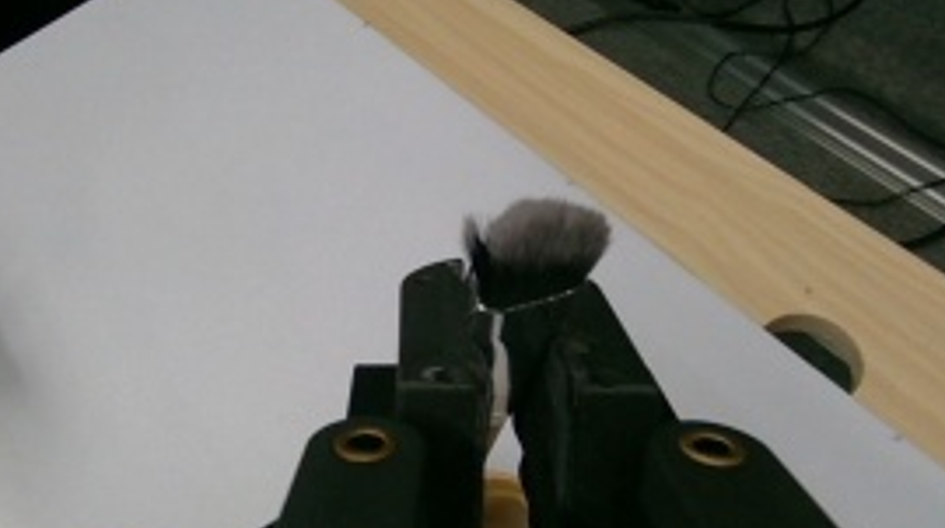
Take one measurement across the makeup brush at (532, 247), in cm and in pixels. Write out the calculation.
True size ≈ 1.6 cm
Edge pixels: (477, 266), (607, 223)
Size in the image = √((607 − 477)² + (266 − 223)²) = 137 px
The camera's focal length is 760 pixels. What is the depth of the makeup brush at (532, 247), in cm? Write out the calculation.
Distance from the camera = focal length × true size / size in the image = 760 × 1.6 / 137 = 8.9 cm
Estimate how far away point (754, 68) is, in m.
1.36
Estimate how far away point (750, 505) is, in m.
0.06
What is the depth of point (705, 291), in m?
0.38
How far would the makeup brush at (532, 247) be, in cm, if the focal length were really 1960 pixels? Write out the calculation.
Distance from the camera = focal length × true size / size in the image = 1960 × 1.6 / 137 = 22.9 cm
